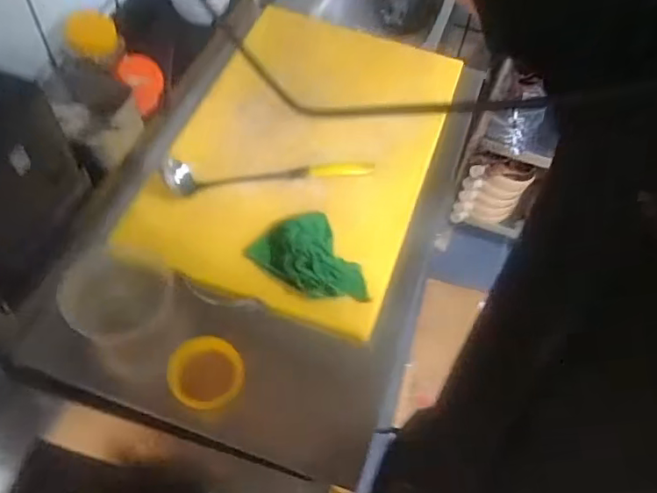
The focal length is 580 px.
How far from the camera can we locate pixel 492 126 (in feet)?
4.70

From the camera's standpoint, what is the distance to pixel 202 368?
0.74 m

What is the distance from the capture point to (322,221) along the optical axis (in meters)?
0.84

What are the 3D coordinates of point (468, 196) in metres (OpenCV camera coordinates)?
(0.366, -0.132, 1.509)

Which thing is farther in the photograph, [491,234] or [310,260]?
[491,234]

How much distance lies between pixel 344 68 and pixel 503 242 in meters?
0.83

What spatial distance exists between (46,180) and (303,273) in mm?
335

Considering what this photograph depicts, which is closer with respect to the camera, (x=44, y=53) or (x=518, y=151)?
(x=44, y=53)

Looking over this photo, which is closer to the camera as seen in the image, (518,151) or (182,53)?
(182,53)

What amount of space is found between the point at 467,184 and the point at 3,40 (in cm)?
110.1

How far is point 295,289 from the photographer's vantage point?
80.1cm

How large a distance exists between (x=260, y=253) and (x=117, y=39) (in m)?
0.34

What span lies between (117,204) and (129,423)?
0.975ft

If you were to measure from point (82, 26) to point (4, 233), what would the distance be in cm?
27.6

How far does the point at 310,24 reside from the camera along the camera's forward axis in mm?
1068

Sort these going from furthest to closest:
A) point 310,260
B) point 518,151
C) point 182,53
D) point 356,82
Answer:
point 518,151 > point 356,82 > point 182,53 > point 310,260

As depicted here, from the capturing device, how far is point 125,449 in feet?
2.28

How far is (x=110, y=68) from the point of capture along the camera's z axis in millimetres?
726

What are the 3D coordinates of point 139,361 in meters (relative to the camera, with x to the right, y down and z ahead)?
(-0.266, 0.162, 0.812)

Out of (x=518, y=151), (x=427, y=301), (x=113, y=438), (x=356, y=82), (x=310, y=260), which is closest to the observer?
(x=113, y=438)

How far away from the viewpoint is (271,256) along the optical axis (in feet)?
2.76

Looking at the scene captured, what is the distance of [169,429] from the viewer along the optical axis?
2.337 ft

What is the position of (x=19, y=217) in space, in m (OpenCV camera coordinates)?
(-0.333, -0.031, 0.625)
